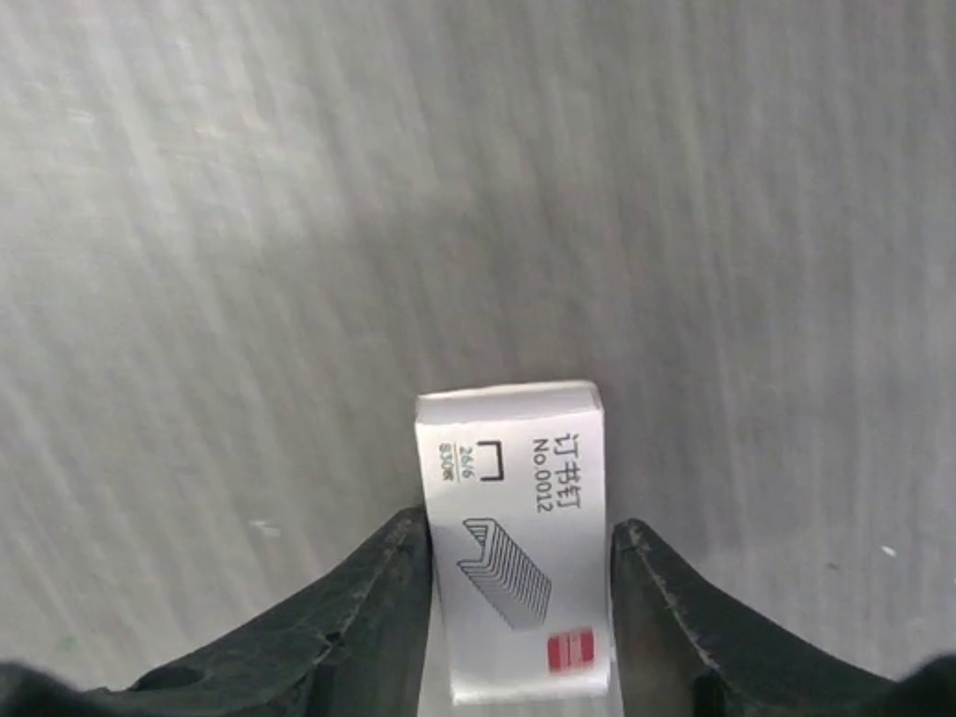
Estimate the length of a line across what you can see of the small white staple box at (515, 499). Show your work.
Real size: about 5.9 cm
Edges: (507, 387), (529, 696)
Size in pixels = sqrt((529 - 507)^2 + (696 - 387)^2) = 310 px
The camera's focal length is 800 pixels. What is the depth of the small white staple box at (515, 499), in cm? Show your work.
Distance = focal length * real size / size in pixels = 800 * 5.9 / 310 = 15.2 cm
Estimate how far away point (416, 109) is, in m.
0.122
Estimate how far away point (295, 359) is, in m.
0.134
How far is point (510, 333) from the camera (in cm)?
13.8
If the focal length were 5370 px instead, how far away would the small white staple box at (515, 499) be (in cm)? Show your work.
Distance = focal length * real size / size in pixels = 5370 * 5.9 / 310 = 102.2 cm
